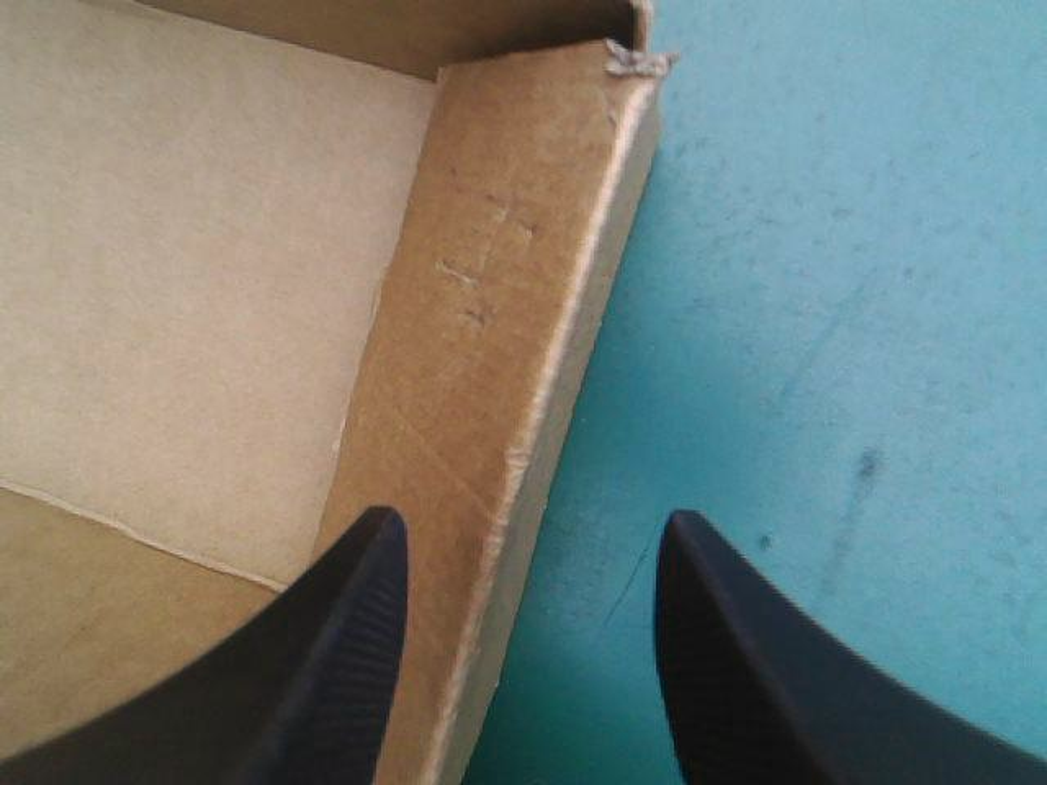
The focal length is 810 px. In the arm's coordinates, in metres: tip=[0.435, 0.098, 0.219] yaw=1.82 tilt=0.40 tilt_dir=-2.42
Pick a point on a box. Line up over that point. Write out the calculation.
Box: pixel (314, 233)
Where the gripper would land: (603, 453)
Gap right in the image: about -0.098 m
Gap up in the image: about 0.069 m
Image right, in the arm's axes = (cos(yaw), sin(yaw)) = (cos(1.82), sin(1.82)) = (-0.247, 0.969)
Image up, in the arm's axes = (-sin(yaw), cos(yaw)) = (-0.969, -0.247)
Move = gap right * image right + gap up * image up = -0.098 * (-0.247, 0.969) + 0.069 * (-0.969, -0.247) = (-0.043, -0.112) m
New position = tip + move = (0.435, 0.098) + (-0.043, -0.112) = (0.392, -0.014) m
Length of the move = sqrt((-0.043)^2 + (-0.112)^2) = 0.120 m
Lined up already (within 0.02 m)? 0.120 >= 0.02, so no
